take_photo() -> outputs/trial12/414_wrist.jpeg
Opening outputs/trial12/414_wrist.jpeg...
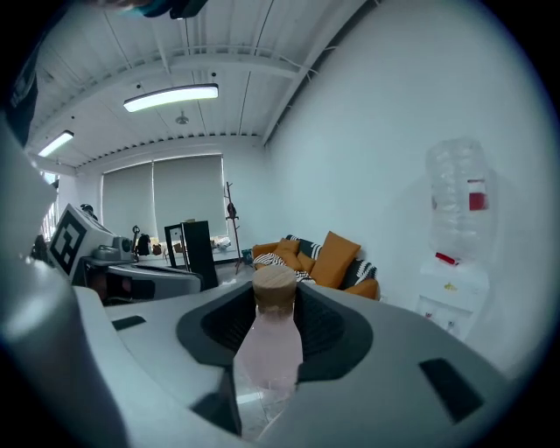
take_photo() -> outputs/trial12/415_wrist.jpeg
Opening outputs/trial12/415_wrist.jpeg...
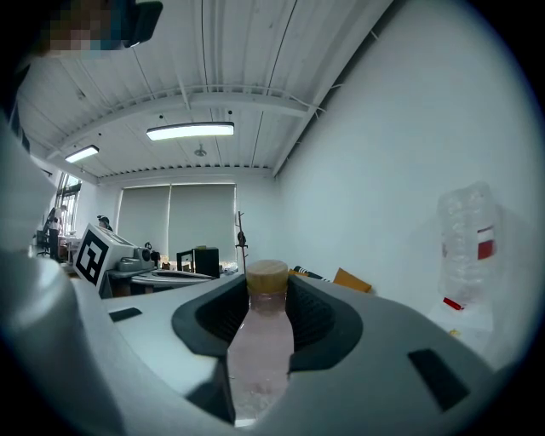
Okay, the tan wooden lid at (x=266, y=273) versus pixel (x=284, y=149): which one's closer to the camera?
the tan wooden lid at (x=266, y=273)
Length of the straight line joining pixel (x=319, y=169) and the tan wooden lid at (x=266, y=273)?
Close to 1.667 m.
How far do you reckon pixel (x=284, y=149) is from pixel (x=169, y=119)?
approx 1.964 m
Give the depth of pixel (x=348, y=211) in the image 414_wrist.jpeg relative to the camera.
Close to 1.069 m.
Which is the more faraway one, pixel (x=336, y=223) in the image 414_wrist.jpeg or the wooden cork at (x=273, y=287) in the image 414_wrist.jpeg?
I think pixel (x=336, y=223) in the image 414_wrist.jpeg.
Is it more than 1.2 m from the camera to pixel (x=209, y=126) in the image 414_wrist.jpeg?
yes
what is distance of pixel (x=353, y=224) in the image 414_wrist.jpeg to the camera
Pixel (x=353, y=224) in the image 414_wrist.jpeg sits about 1.035 m away.
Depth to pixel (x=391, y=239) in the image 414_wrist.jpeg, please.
About 0.721 m.
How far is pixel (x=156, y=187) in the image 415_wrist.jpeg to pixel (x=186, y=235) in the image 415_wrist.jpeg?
Around 1.568 m, point to point.
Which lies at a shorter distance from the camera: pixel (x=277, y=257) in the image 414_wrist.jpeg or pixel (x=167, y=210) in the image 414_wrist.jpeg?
Looks like pixel (x=277, y=257) in the image 414_wrist.jpeg.
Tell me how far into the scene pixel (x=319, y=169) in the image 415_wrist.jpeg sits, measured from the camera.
Depth: 1.517 m.
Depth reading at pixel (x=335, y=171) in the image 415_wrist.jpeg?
Pixel (x=335, y=171) in the image 415_wrist.jpeg sits about 1.242 m away.
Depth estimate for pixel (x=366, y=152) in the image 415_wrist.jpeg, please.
Close to 0.857 m.
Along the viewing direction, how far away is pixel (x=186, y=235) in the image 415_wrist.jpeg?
2.700 m or so.
